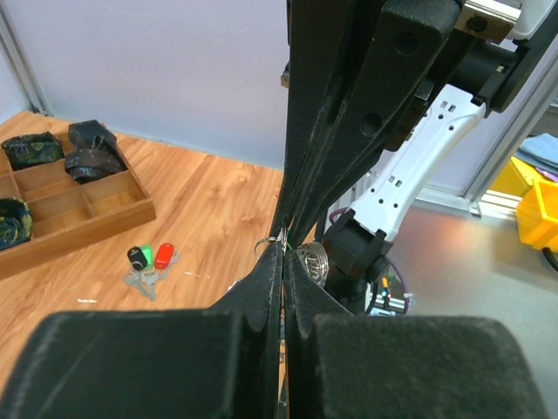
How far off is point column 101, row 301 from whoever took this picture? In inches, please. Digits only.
18.9
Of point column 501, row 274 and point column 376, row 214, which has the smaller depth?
point column 376, row 214
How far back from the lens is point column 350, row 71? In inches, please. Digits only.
5.0
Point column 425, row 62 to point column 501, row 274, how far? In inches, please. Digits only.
24.4
